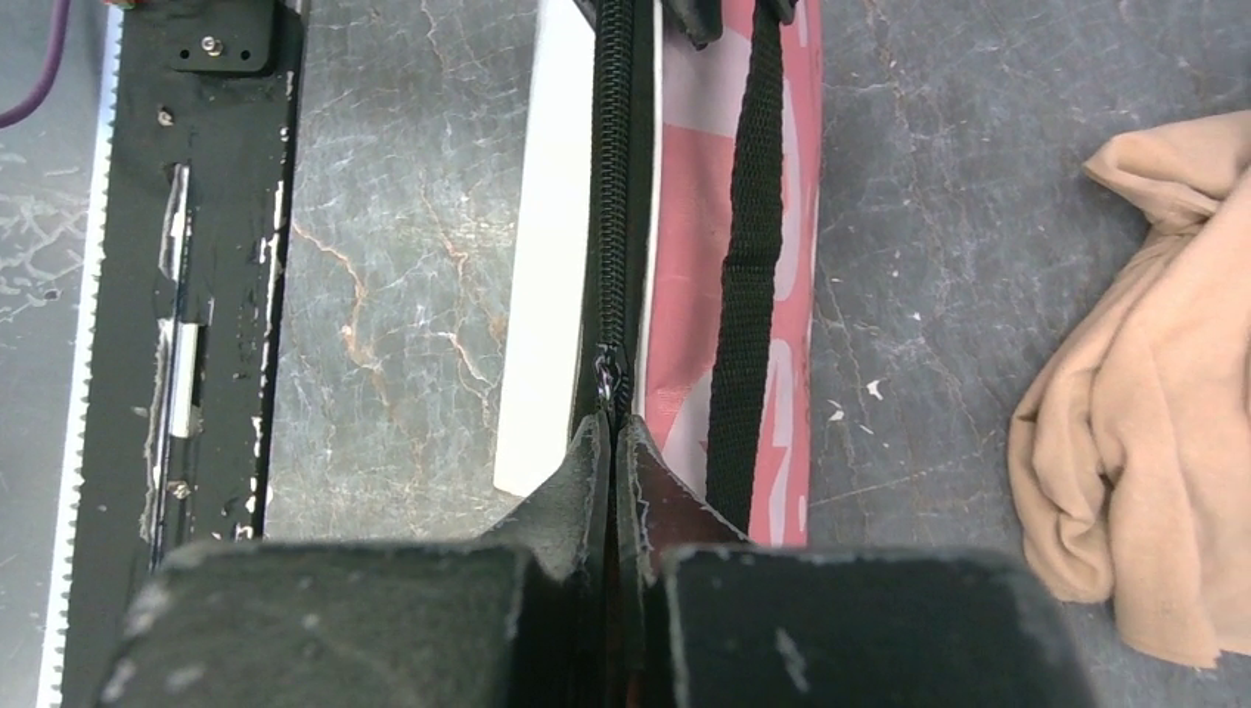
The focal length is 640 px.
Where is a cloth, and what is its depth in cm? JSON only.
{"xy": [1132, 421], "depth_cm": 29.7}
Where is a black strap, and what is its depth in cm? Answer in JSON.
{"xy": [741, 369], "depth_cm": 15.7}
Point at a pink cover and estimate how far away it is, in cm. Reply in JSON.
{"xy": [705, 74], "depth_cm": 15.3}
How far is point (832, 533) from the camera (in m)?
0.348
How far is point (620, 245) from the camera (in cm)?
14.2
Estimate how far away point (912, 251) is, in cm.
35.2
